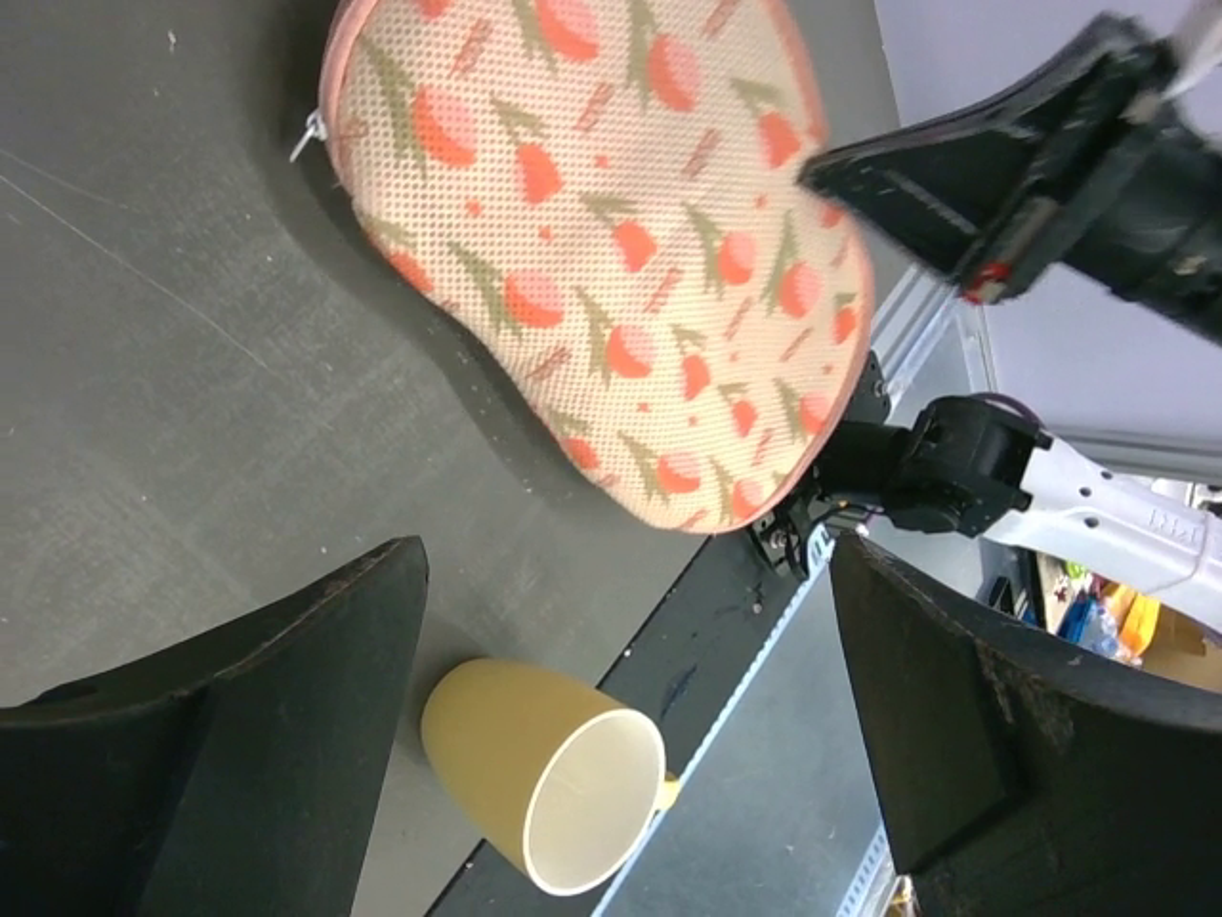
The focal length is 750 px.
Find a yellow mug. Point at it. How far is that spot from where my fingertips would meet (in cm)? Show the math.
Where the fingertips would meet: at (625, 556), depth ~ 14.9 cm
Yellow mug: at (510, 765), depth ~ 30.6 cm
Ahead = object depth - fingertip depth = 30.6 - 14.9 = 15.7 cm
Right of the fingertips ~ -4.6 cm
Down from the fingertips ~ 10.6 cm
Total distance = sqrt(ahead**2 + right**2 + down**2) = sqrt(15.7**2 + (-4.6)**2 + 10.6**2) = 19.5 cm
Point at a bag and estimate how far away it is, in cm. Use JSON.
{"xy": [569, 170], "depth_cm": 29.8}
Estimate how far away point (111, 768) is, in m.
0.06
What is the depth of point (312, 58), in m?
0.29
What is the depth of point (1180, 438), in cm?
76.1
